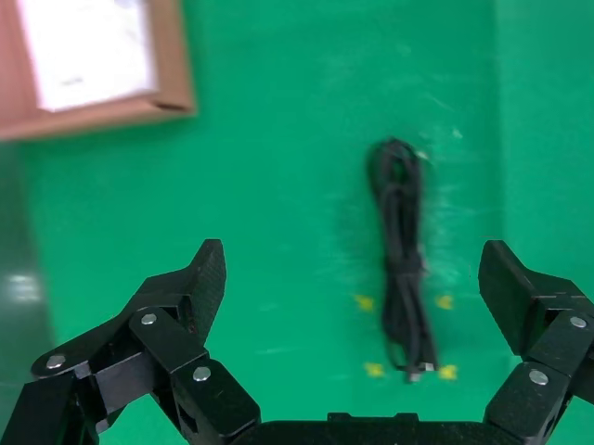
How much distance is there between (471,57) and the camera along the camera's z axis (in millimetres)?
271

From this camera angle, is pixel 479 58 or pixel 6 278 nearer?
pixel 479 58

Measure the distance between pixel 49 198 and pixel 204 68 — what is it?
0.640ft

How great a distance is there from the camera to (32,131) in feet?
1.15

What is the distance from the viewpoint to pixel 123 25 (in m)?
0.34

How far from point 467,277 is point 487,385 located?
0.09 meters

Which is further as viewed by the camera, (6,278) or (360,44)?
(6,278)

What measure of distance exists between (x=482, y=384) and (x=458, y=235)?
12.6 cm

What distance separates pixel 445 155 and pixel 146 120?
0.788ft

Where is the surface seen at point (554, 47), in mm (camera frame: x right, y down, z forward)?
(172, -117, 256)

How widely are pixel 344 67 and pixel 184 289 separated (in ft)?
0.76

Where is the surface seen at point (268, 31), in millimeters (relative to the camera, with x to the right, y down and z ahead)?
(-21, -144, 307)

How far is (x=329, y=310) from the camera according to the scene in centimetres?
33.5

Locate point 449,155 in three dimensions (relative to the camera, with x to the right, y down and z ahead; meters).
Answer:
(0.111, -0.049, 0.286)

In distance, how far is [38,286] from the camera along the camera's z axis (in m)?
0.42

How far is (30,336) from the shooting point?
1.412ft

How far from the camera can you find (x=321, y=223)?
0.32 m

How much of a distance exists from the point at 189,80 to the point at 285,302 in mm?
197

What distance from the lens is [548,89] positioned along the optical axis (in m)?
0.26

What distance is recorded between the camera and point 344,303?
330 millimetres
